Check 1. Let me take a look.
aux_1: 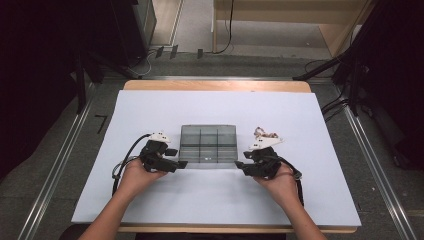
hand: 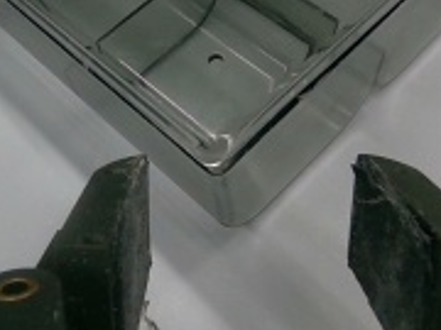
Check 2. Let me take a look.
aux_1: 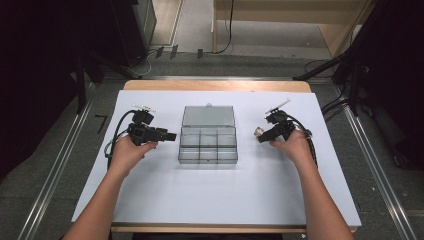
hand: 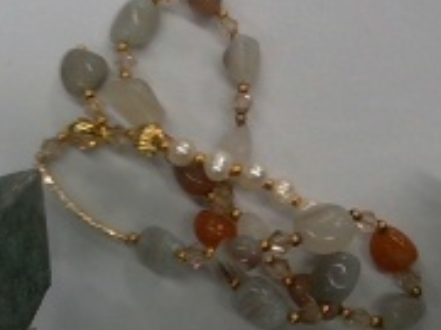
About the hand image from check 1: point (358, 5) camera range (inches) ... 7.0
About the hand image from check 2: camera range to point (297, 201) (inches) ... 4.1
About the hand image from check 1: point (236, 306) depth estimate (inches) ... 5.5
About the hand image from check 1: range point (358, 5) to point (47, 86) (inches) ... 4.2
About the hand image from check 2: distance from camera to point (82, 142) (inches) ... 4.2
